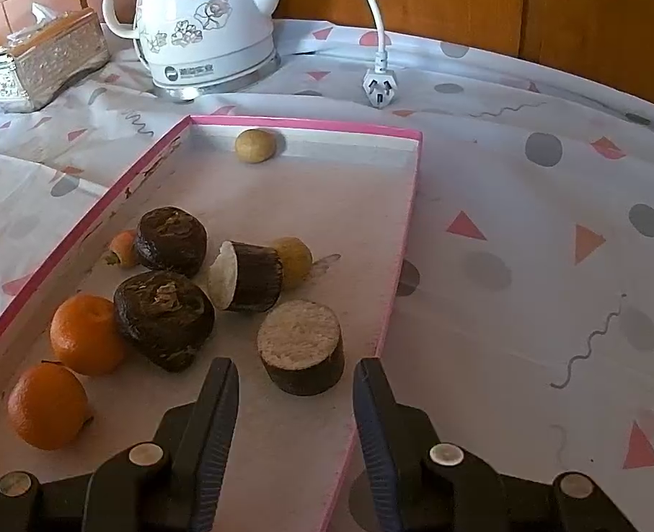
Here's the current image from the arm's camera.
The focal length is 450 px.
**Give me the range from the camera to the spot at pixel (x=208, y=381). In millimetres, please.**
Roughly 105 mm.

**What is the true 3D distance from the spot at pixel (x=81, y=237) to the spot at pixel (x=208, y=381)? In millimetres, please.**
Roughly 188 mm.

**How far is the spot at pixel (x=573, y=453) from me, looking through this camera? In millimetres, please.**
Roughly 165 mm.

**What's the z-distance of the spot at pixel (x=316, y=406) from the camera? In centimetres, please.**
Roughly 18.7 cm.

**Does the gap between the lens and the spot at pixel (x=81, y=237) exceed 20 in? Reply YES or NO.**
NO.

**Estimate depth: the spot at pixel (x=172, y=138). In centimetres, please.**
Roughly 31.4 cm.

